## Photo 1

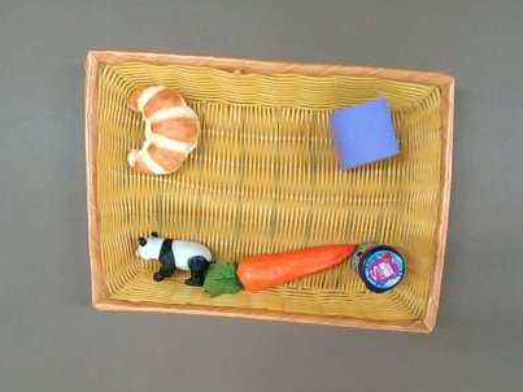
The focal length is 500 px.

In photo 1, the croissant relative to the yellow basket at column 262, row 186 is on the left.
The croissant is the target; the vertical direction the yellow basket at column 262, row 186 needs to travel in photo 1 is up.
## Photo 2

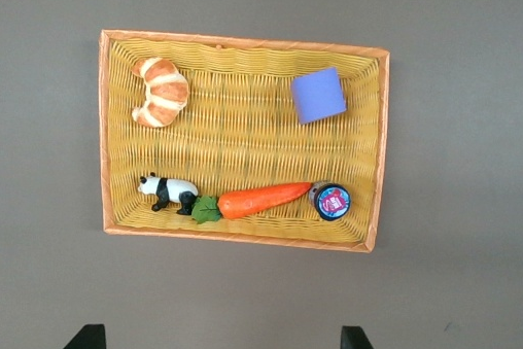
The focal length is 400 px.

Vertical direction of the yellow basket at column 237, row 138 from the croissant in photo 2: down
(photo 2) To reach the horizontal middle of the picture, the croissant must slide right.
